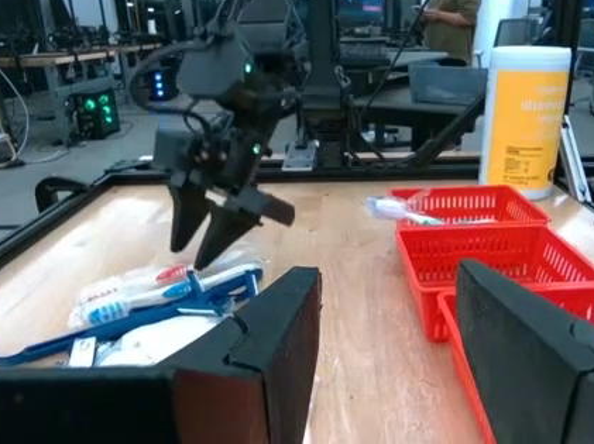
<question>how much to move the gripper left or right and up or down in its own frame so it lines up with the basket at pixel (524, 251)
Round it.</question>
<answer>Shift 17 centimetres right and 15 centimetres down.</answer>
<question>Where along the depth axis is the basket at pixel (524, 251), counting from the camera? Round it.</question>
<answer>About 46 centimetres.</answer>
